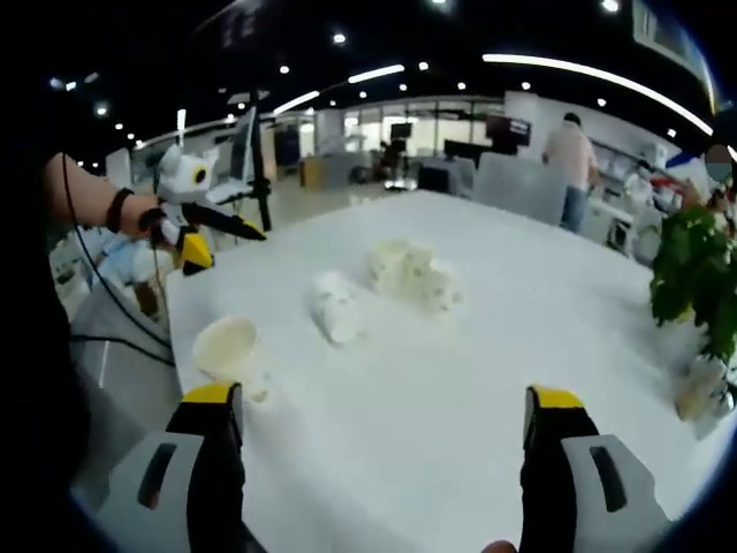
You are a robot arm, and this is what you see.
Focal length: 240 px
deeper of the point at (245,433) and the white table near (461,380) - The white table near (461,380)
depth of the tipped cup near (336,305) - 0.308 m
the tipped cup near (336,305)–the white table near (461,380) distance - 0.182 m
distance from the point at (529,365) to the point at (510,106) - 5.336 m
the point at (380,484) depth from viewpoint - 0.165 m
